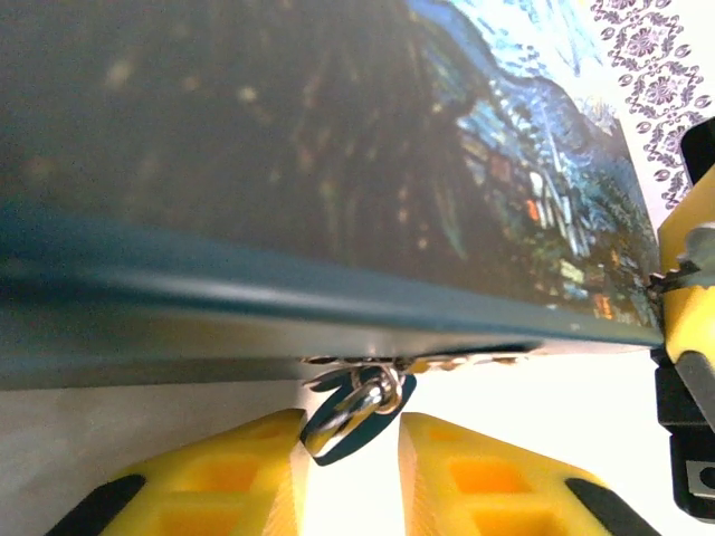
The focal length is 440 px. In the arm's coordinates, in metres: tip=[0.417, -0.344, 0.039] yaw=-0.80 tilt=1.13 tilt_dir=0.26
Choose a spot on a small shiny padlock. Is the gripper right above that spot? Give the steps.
Small shiny padlock: pixel (360, 404)
Where the gripper would land: (353, 432)
Offset right in the image ≈ -0.013 m
Offset up in the image ≈ 0.002 m
Image right, in the arm's axes = (cos(yaw), sin(yaw)) = (cos(-0.80), sin(-0.80)) = (0.697, -0.717)
Image up, in the arm's axes = (-sin(yaw), cos(yaw)) = (0.717, 0.697)
Move = offset right · image right + offset up · image up = -0.013 · (0.697, -0.717) + 0.002 · (0.717, 0.697) = (-0.008, 0.011) m
New position = tip + move = (0.417, -0.344) + (-0.008, 0.011) = (0.409, -0.333) m
Length of the move = √((-0.008)² + 0.011²) = 0.014 m
Lined up (within 0.02 m)? 0.014 < 0.02, so yes
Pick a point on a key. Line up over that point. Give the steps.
Key: pixel (667, 277)
Where the gripper would land: (353, 432)
Offset right in the image ≈ 0.036 m
Offset up in the image ≈ 0.030 m
Image right, in the arm's axes = (cos(yaw), sin(yaw)) = (cos(-0.80), sin(-0.80)) = (0.697, -0.717)
Image up, in the arm's axes = (-sin(yaw), cos(yaw)) = (0.717, 0.697)
Move = offset right · image right + offset up · image up = 0.036 · (0.697, -0.717) + 0.030 · (0.717, 0.697) = (0.047, -0.005) m
New position = tip + move = (0.417, -0.344) + (0.047, -0.005) = (0.464, -0.349) m
Length of the move = √(0.047² + (-0.005)²) = 0.047 m
Already lined up (within 0.02 m)? 0.047 ≥ 0.02, so no
